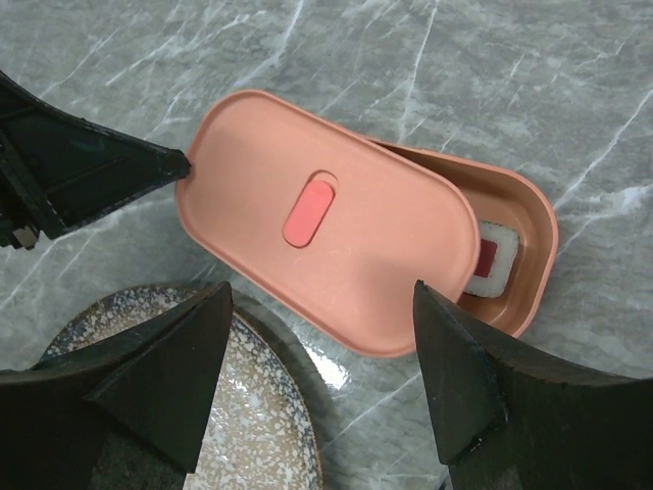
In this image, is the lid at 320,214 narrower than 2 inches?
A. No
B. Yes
A
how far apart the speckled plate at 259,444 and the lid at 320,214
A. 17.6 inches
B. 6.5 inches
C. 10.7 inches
B
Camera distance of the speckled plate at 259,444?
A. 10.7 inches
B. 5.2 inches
A
